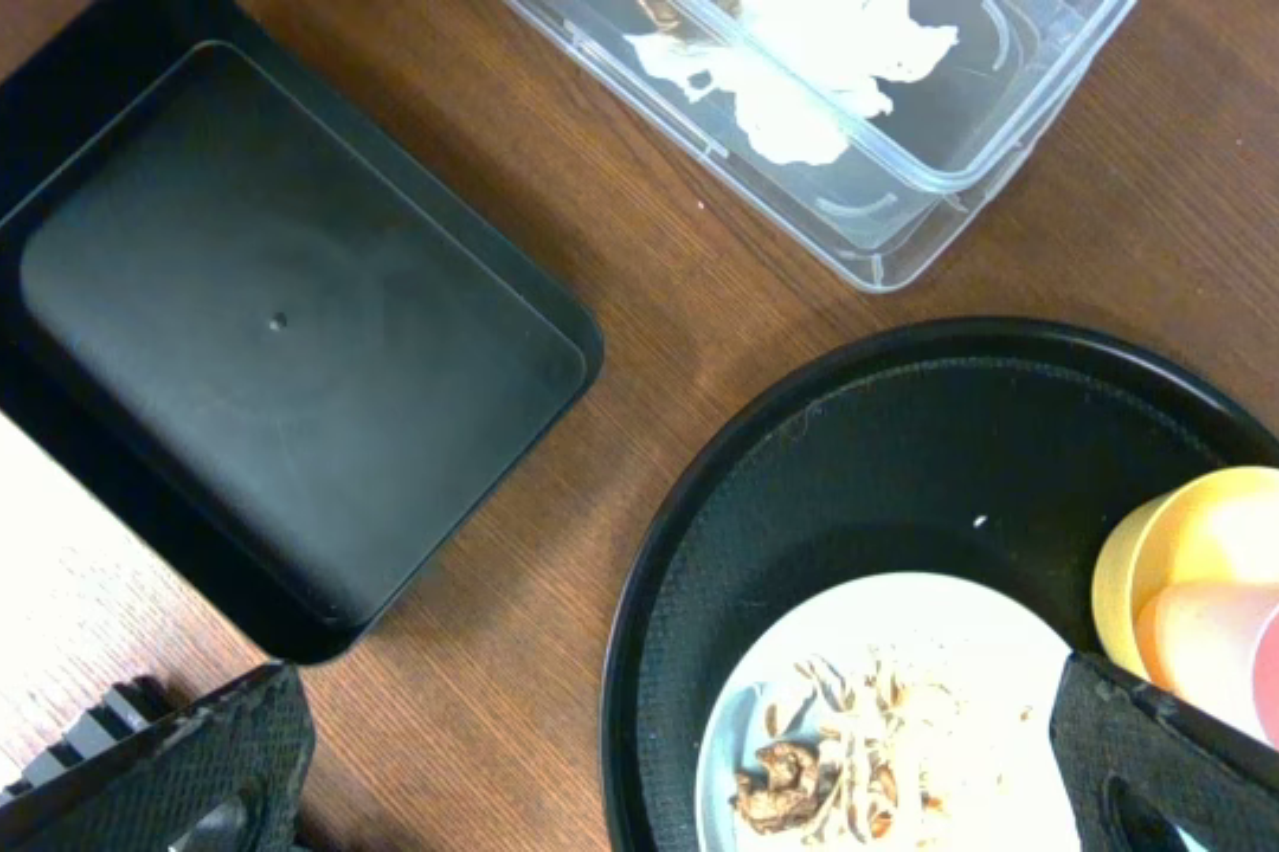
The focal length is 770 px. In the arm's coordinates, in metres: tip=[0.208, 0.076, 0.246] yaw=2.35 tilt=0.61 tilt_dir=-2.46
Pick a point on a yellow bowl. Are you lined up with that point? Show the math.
Yellow bowl: pixel (1251, 524)
Going straight down, the gripper lands at: (645, 587)
Error right in the picture ≈ 0.268 m
Error up in the picture ≈ 0.029 m
Picture right, in the arm's axes = (cos(yaw), sin(yaw)) = (cos(2.35), sin(2.35)) = (-0.703, 0.711)
Picture up, in the arm's axes = (-sin(yaw), cos(yaw)) = (-0.711, -0.703)
Move = error right · picture right + error up · picture up = 0.268 · (-0.703, 0.711) + 0.029 · (-0.711, -0.703) = (-0.209, 0.170) m
Target = tip + move = (0.208, 0.076) + (-0.209, 0.170) = (-0.001, 0.246) m
Length of the move = √((-0.209)² + 0.170²) = 0.269 m
Lined up (within 0.02 m)? 0.269 ≥ 0.02, so no
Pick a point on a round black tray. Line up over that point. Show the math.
Round black tray: pixel (958, 448)
Going straight down, the gripper lands at: (645, 587)
Error right in the picture ≈ 0.147 m
Error up in the picture ≈ 0.065 m
Picture right, in the arm's axes = (cos(yaw), sin(yaw)) = (cos(2.35), sin(2.35)) = (-0.703, 0.711)
Picture up, in the arm's axes = (-sin(yaw), cos(yaw)) = (-0.711, -0.703)
Move = error right · picture right + error up · picture up = 0.147 · (-0.703, 0.711) + 0.065 · (-0.711, -0.703) = (-0.150, 0.059) m
Target = tip + move = (0.208, 0.076) + (-0.150, 0.059) = (0.058, 0.135) m
Length of the move = √((-0.150)² + 0.059²) = 0.161 m
Lined up to begin with (within 0.02 m)? 0.161 ≥ 0.02, so no
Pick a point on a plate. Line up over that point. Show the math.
Plate: pixel (932, 616)
Going straight down, the gripper lands at: (645, 587)
Error right in the picture ≈ 0.129 m
Error up in the picture ≈ -0.013 m
Picture right, in the arm's axes = (cos(yaw), sin(yaw)) = (cos(2.35), sin(2.35)) = (-0.703, 0.711)
Picture up, in the arm's axes = (-sin(yaw), cos(yaw)) = (-0.711, -0.703)
Move = error right · picture right + error up · picture up = 0.129 · (-0.703, 0.711) + (-0.013) · (-0.711, -0.703) = (-0.081, 0.101) m
Target = tip + move = (0.208, 0.076) + (-0.081, 0.101) = (0.127, 0.177) m
Length of the move = √((-0.081)² + 0.101²) = 0.129 m
Lined up to begin with (within 0.02 m)? 0.129 ≥ 0.02, so no
